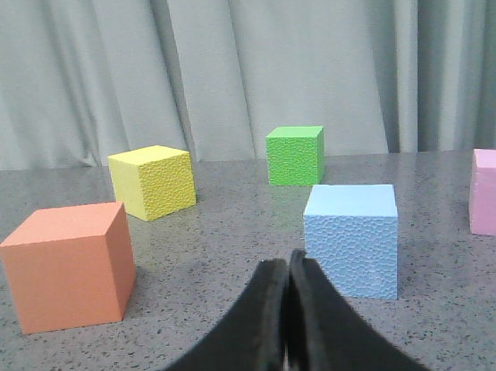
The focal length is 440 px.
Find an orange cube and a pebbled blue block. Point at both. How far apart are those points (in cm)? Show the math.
Orange cube: pixel (68, 264), depth ≈ 26.8 cm
Pebbled blue block: pixel (350, 239), depth ≈ 28.3 cm
Difference in the image plane ≈ 17.4 cm
Depth difference = 28.3 − 26.8 = 1.5 cm
Total distance = √(difference in the image plane² + depth difference²) = √(17.4² + 1.5²) = 17.5 cm
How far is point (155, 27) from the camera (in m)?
0.599
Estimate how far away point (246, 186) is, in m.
0.535
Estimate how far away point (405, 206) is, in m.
0.446
